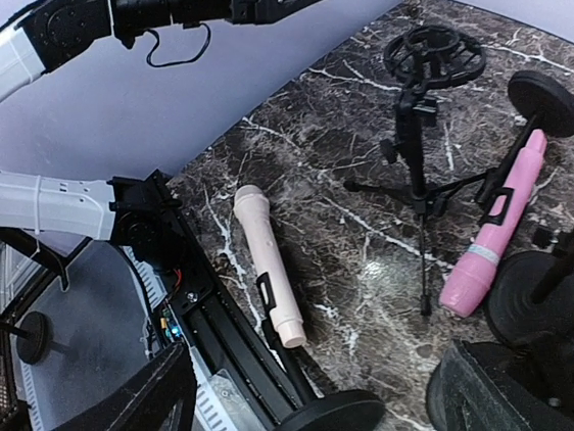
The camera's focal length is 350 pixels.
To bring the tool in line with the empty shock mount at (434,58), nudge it right.
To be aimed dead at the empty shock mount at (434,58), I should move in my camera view up.
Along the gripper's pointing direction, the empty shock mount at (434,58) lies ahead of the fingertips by 238 millimeters.
